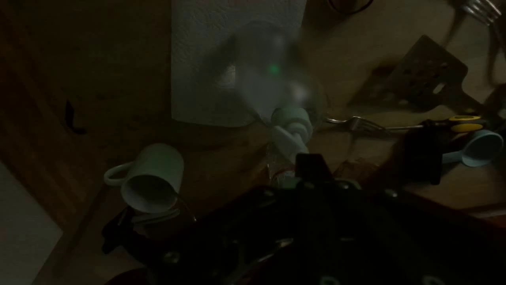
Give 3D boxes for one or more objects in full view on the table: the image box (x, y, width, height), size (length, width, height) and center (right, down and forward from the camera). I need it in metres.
white mug: [104, 143, 80, 77], [0.104, 0.082, 0.099], [-0.167, 0.048, 0.467] m
yellow black screwdriver: [385, 115, 102, 18], [0.167, 0.021, 0.026], [0.313, -0.032, 0.491] m

